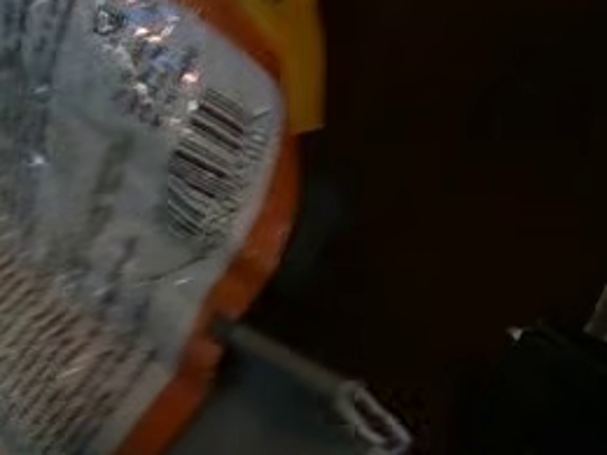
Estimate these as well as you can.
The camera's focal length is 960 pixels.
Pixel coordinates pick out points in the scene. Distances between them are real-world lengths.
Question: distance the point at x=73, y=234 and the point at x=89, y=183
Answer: 0.8 cm

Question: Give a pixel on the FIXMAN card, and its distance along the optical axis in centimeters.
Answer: FIXMAN card not found

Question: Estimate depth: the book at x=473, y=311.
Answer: book not found

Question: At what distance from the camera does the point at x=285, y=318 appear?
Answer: 14.2 cm

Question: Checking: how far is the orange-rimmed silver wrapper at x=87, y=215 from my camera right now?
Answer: 13.1 cm

